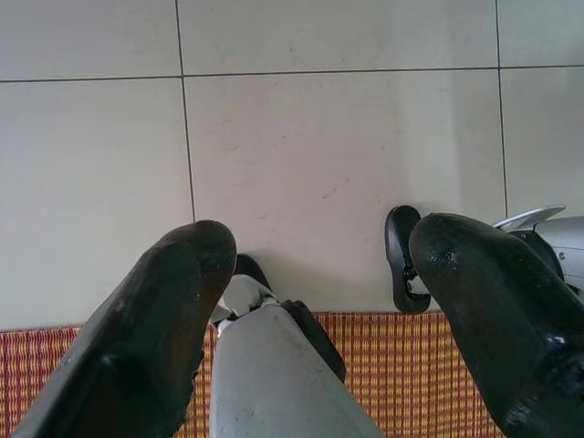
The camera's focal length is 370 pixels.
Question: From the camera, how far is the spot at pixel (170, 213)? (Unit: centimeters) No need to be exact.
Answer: 64 cm

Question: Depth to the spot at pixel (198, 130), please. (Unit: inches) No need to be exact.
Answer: 25 in

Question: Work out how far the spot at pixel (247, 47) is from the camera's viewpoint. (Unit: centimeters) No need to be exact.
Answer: 64 cm

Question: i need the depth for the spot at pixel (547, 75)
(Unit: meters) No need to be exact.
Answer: 0.71 m

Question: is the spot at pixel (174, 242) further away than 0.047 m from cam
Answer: yes

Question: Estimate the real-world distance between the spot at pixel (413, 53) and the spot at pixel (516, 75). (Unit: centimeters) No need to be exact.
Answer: 21 cm

